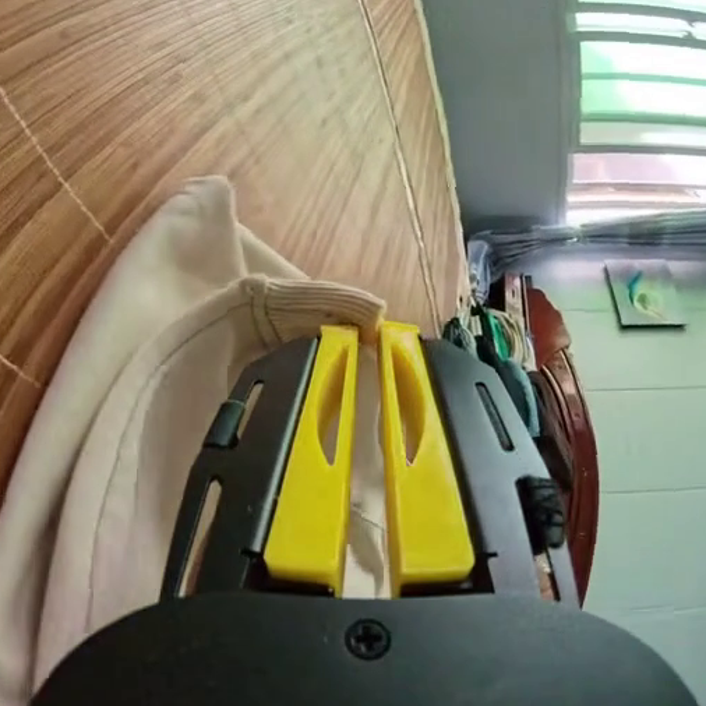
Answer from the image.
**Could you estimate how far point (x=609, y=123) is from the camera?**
67.6 inches

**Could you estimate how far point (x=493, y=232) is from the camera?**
88.8 inches

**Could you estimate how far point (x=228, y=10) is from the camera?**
7.8 inches

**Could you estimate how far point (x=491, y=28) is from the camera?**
53.8 inches

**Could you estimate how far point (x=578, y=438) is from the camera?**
63.9 inches

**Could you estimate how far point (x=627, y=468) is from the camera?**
59.7 inches

